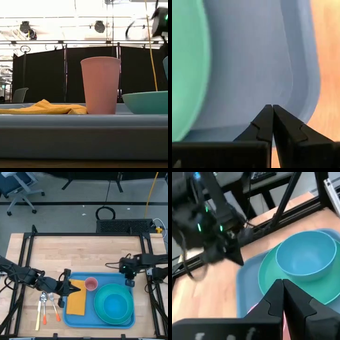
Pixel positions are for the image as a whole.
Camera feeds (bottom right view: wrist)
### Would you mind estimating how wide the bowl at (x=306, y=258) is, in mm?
Just about 142 mm.

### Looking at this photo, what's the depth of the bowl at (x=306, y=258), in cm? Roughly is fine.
Depth: 42 cm.

